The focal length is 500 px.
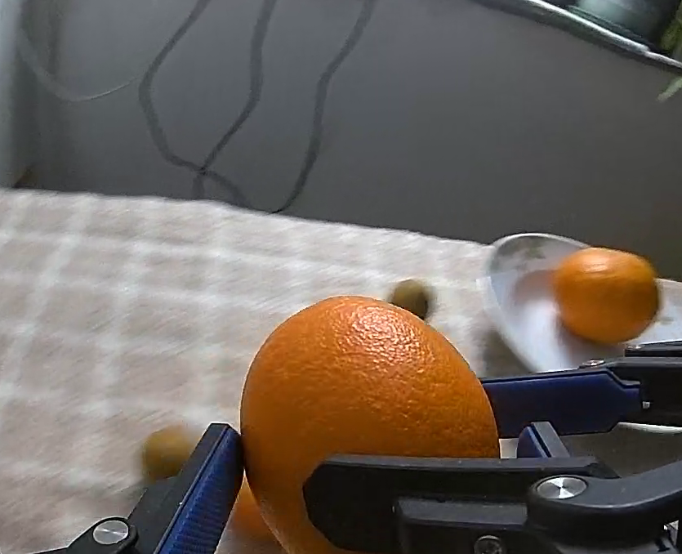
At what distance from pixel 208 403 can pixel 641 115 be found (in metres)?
0.71

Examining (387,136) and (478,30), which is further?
(387,136)

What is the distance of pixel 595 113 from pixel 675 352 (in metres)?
0.62

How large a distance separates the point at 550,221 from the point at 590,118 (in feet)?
0.59

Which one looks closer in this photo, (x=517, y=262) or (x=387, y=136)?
(x=517, y=262)

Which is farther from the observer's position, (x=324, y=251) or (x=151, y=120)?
(x=151, y=120)

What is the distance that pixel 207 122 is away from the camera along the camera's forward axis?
0.55m

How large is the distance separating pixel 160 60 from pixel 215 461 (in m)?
0.52

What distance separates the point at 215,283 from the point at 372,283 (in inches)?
3.82

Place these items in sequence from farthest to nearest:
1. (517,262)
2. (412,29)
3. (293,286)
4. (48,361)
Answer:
1. (412,29)
2. (517,262)
3. (293,286)
4. (48,361)

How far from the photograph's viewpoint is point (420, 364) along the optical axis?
0.11 m

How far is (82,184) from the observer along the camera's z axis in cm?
58.9

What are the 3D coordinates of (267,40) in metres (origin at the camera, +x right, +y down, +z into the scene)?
(-0.084, -0.260, 0.507)

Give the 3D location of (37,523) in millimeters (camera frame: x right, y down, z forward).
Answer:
(-118, 91, 149)

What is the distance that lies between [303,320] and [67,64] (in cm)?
56.4

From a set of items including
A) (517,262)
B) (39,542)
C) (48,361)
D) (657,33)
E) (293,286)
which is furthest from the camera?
(657,33)

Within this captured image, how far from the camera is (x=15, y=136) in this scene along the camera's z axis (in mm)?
499

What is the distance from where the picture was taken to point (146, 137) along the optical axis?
555 mm

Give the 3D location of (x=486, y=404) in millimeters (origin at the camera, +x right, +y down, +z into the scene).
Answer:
(33, 29, 109)

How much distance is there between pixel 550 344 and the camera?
0.970 feet

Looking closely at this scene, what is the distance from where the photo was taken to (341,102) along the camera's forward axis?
0.58m

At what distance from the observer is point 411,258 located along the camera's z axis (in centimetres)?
34.5

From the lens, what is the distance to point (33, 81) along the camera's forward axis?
19.70 inches
